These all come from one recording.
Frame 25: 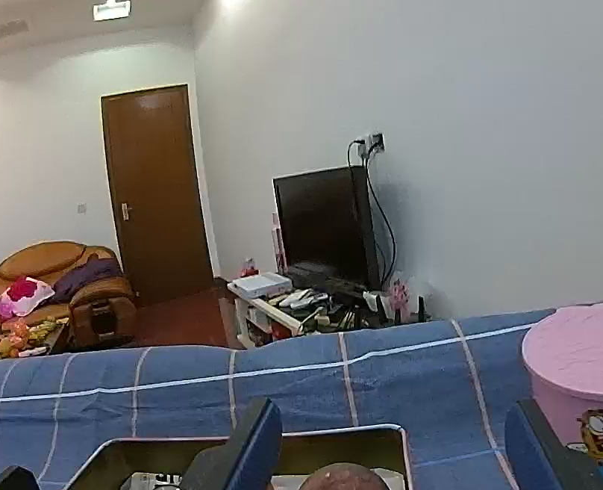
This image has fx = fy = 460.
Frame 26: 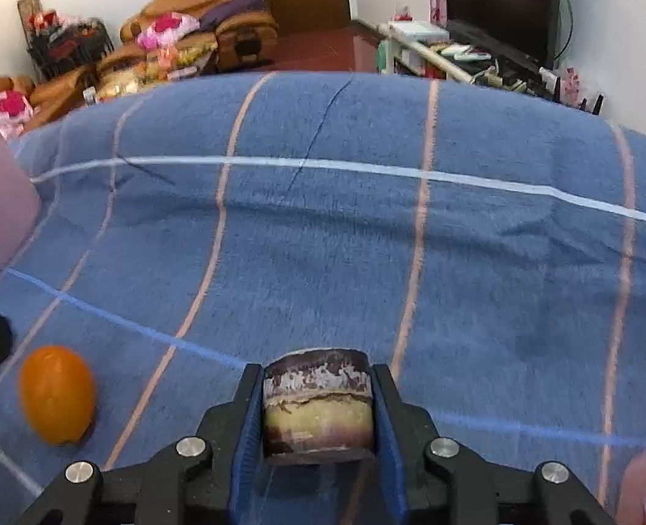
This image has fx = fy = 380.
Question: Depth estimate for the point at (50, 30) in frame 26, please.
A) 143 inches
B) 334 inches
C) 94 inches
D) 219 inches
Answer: C)

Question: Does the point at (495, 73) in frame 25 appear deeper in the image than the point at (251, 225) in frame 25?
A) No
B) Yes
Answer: A)

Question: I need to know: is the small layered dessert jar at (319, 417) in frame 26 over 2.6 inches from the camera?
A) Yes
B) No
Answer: A)

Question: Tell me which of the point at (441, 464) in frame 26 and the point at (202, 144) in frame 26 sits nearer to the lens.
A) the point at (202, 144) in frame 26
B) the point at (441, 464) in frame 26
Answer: B)

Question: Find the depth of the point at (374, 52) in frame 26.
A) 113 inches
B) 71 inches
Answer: A)

